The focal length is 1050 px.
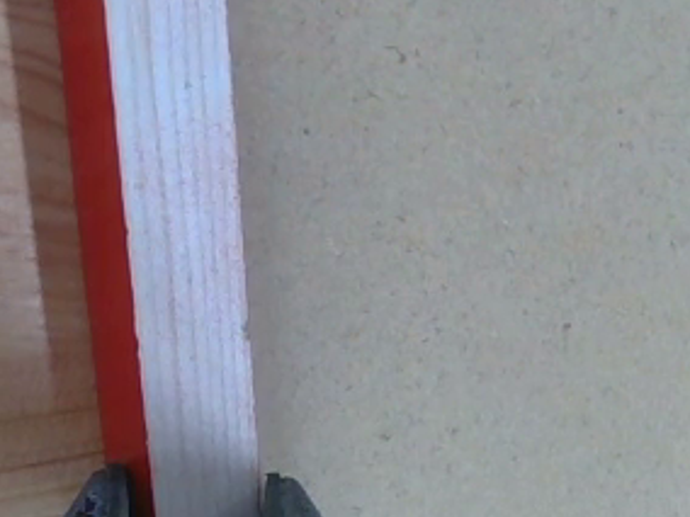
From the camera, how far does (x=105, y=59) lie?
0.121 m

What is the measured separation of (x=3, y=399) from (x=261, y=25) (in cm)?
6.2

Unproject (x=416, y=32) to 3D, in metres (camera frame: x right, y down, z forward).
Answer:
(0.009, -0.032, 0.158)

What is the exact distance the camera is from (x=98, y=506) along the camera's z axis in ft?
0.397

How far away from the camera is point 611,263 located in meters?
0.184

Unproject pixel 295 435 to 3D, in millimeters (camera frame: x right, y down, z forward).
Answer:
(-8, 27, 159)

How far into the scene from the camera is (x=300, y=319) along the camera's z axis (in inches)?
6.13

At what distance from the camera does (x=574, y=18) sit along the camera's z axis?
171mm

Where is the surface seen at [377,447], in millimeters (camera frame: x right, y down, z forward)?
(5, 30, 167)

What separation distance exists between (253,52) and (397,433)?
6.4 centimetres

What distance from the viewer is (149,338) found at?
126mm

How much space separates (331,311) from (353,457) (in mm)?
25

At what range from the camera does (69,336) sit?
144 mm

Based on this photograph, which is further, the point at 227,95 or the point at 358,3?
the point at 358,3

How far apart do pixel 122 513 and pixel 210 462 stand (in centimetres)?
1.4

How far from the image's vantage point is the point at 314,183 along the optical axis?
15.3 centimetres

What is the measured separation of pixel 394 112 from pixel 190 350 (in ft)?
0.166

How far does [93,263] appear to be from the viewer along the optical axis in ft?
0.454

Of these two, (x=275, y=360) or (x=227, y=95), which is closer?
(x=227, y=95)

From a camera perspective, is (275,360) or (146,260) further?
(275,360)

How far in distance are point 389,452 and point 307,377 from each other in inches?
0.83
